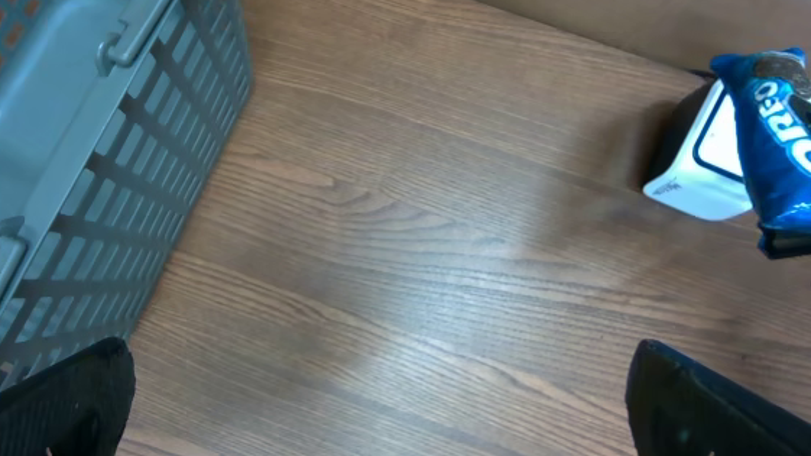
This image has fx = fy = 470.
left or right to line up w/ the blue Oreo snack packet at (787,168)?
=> Right
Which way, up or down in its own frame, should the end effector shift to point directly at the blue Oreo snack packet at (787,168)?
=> Down
